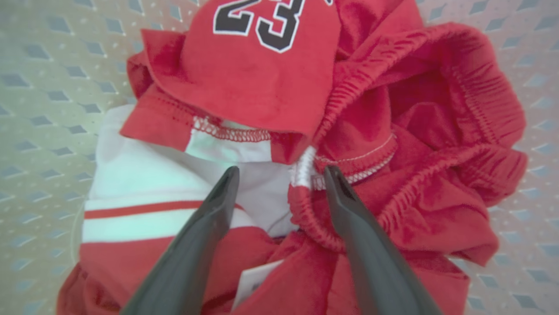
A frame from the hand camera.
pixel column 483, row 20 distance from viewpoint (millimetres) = 90
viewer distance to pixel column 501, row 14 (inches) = 3
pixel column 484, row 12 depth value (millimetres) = 88
